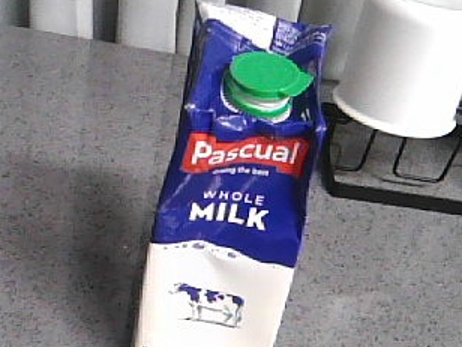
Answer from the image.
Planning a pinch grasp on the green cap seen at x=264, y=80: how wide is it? I'd estimate 1.2 in.
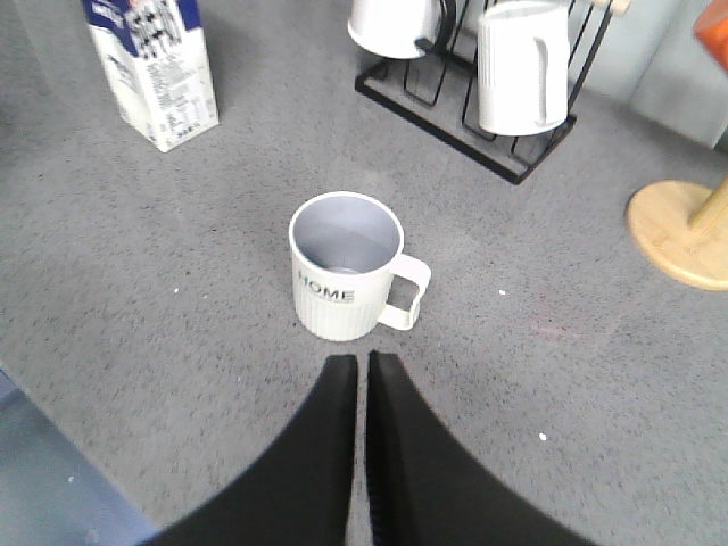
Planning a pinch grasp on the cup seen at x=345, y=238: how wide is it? I'd estimate 3.5 in.
